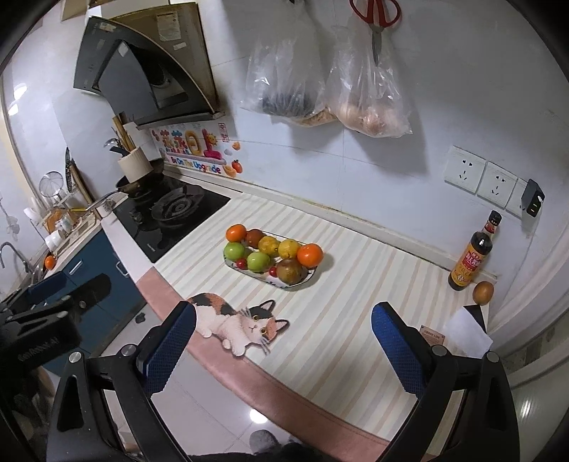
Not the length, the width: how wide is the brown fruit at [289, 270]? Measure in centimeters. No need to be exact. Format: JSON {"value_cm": 6}
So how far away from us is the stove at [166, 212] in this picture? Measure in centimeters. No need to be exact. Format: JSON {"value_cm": 84}
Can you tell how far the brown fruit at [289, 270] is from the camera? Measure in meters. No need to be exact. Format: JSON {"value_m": 0.52}
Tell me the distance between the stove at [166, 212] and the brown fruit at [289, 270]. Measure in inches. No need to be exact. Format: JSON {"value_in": 25}
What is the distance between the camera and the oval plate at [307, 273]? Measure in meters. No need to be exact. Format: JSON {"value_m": 0.55}
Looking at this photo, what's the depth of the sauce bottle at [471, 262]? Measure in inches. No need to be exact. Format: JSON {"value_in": 15}
